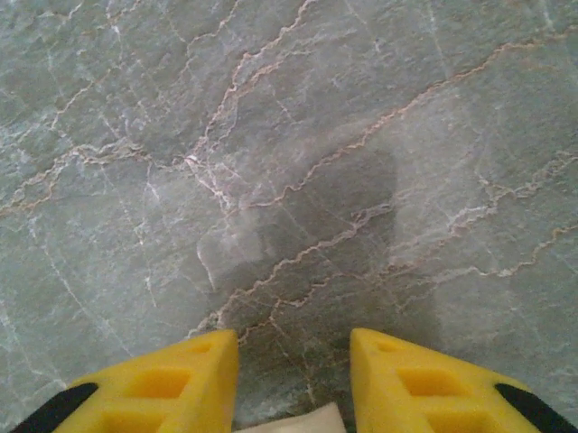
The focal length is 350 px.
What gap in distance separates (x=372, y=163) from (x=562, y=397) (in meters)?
0.07

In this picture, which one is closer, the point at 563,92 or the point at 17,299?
the point at 563,92

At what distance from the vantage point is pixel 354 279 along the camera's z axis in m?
0.09

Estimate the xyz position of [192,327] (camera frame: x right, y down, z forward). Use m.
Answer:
(-0.028, 0.032, 0.099)

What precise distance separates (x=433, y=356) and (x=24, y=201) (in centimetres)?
11.7

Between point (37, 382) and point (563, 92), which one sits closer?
point (563, 92)

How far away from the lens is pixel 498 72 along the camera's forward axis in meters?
0.08

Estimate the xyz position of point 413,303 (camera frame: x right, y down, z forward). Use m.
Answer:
(0.031, 0.023, 0.091)

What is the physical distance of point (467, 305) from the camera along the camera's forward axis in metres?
0.09

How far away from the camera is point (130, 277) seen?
0.10m

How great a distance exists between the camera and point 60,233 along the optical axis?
4.03 inches

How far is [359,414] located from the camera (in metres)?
0.08

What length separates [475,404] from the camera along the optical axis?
58 mm

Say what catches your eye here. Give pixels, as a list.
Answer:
- shirt (298, 422)

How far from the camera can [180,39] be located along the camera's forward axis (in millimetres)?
94

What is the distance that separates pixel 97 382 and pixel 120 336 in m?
0.04

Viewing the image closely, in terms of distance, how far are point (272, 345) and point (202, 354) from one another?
0.03 metres
